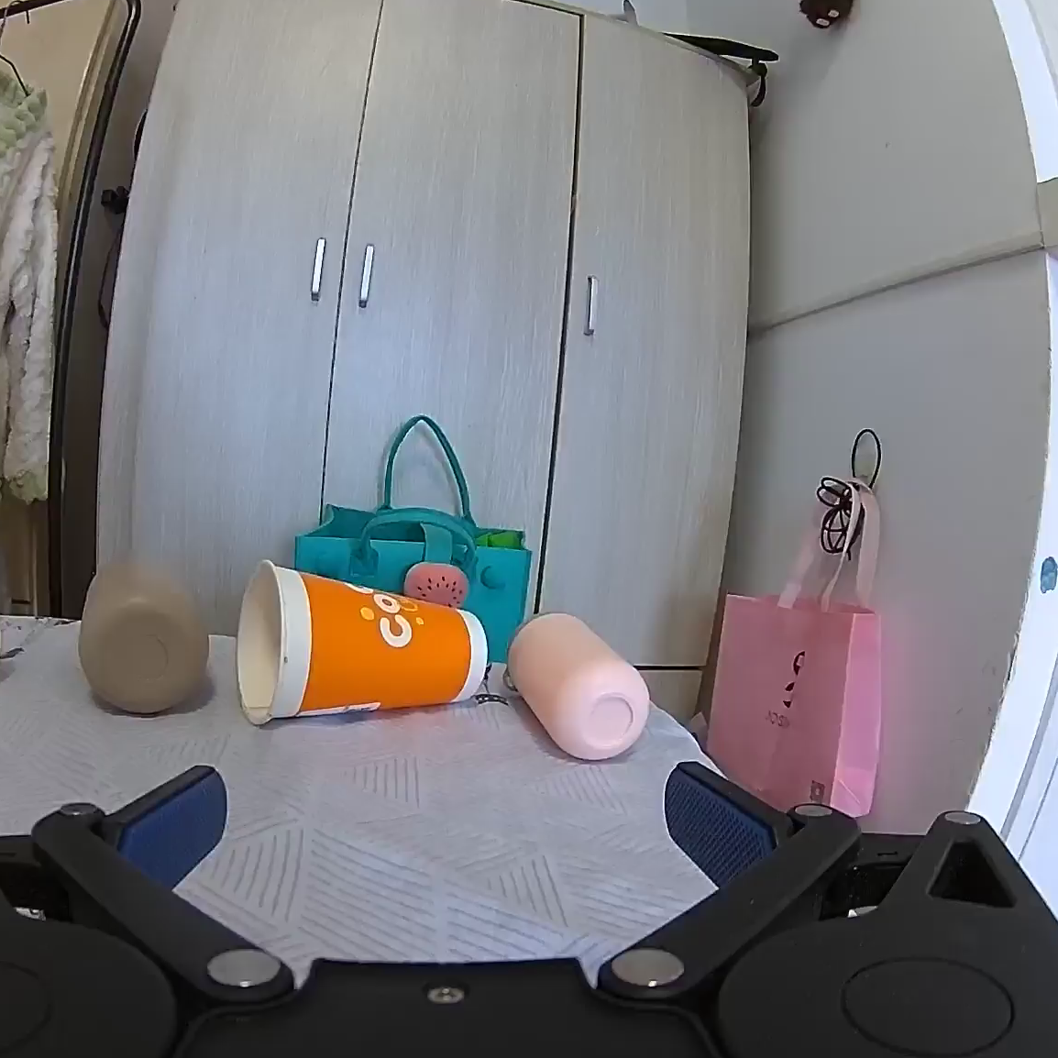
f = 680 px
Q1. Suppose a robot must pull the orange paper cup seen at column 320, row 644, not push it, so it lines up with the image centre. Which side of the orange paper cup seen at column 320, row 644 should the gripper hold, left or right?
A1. right

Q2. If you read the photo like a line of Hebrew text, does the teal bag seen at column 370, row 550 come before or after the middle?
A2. after

